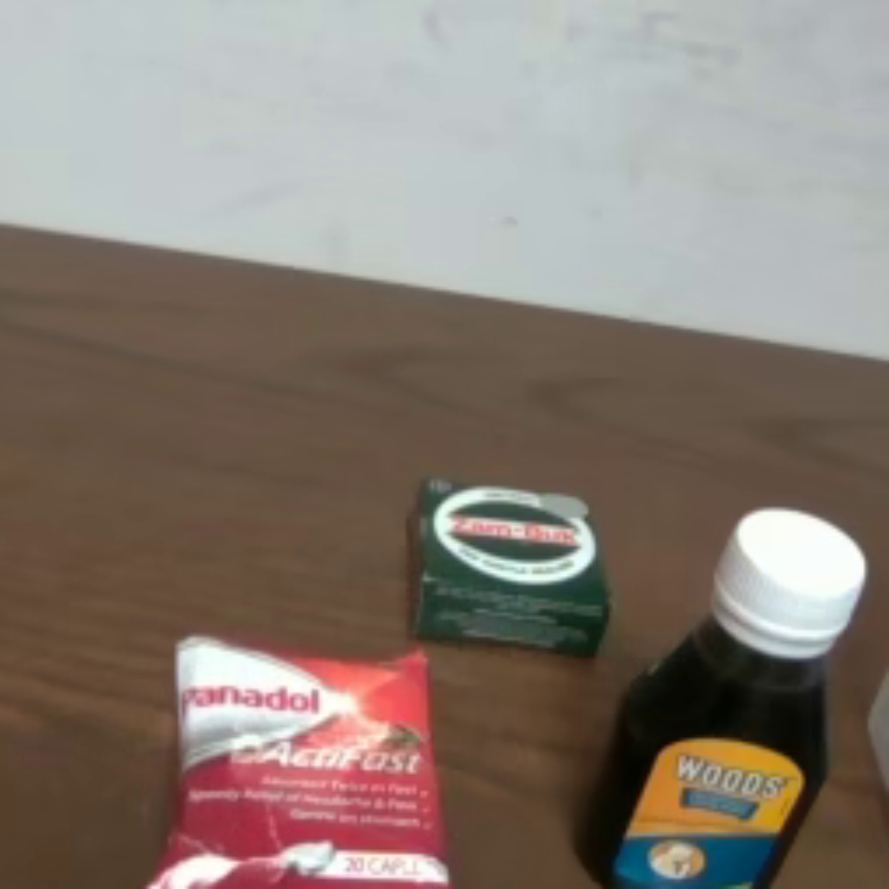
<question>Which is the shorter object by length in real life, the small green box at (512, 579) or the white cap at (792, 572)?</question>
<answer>white cap</answer>
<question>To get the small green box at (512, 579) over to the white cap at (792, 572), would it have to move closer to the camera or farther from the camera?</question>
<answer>closer</answer>
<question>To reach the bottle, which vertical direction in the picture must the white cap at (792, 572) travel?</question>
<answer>down</answer>
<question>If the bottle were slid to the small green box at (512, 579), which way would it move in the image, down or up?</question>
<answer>up</answer>
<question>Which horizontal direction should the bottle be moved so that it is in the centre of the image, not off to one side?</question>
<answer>left</answer>
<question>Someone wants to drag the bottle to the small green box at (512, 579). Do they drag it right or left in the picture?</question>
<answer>left</answer>
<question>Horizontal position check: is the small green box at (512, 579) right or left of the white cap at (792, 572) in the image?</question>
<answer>left</answer>
